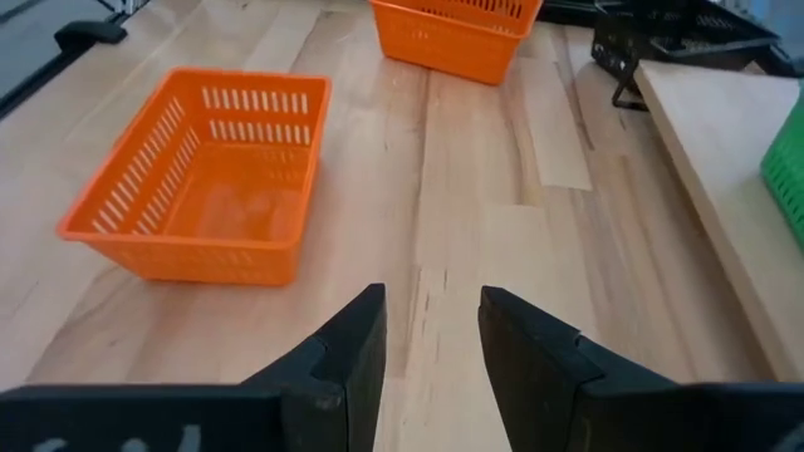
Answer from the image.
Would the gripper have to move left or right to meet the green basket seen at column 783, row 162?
Right
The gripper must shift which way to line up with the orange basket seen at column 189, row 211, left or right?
Left
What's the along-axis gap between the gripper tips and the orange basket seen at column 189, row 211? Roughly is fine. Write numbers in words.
Six inches
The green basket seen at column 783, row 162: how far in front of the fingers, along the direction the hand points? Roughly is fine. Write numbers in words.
Six inches
